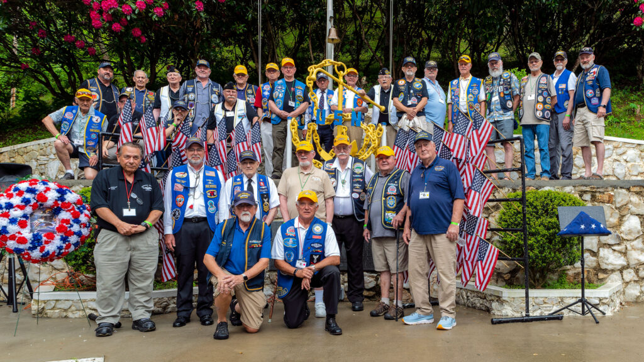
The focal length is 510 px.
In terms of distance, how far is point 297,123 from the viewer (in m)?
7.85

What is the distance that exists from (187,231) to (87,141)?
9.40 feet

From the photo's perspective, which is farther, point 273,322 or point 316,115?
point 316,115

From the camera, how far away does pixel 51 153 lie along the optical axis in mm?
10078

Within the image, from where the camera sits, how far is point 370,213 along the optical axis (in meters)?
5.94

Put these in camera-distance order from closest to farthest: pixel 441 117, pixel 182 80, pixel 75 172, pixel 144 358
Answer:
1. pixel 144 358
2. pixel 441 117
3. pixel 75 172
4. pixel 182 80

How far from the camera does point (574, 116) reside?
24.4ft

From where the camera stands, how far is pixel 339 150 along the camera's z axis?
630cm

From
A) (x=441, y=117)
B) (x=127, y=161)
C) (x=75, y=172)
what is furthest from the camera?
(x=75, y=172)

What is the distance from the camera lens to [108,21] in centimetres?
986

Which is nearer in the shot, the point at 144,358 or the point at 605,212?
the point at 144,358

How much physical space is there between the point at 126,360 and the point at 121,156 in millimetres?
2145

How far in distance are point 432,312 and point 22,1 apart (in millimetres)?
10271

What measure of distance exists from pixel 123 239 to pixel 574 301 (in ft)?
16.4

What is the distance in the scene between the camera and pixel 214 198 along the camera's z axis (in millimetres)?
5812

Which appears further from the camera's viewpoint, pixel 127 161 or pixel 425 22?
pixel 425 22

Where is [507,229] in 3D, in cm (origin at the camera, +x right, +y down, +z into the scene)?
(211, 55, 579)

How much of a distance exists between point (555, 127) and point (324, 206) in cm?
399

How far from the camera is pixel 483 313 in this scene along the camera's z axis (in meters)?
5.98

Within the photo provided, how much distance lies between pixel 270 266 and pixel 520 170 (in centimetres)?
336

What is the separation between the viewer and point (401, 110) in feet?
25.1

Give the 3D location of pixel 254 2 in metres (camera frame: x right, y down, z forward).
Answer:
(-1.71, -4.52, 12.86)

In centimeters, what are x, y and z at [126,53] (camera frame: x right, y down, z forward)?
(-458, -299, 1191)
